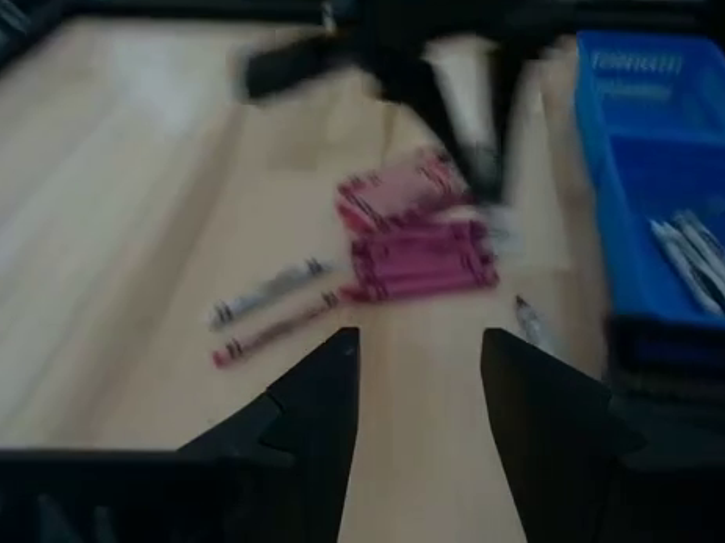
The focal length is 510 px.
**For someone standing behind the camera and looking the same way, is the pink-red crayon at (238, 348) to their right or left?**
left

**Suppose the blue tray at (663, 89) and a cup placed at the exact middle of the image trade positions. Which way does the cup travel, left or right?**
right

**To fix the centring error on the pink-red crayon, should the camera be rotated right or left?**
left

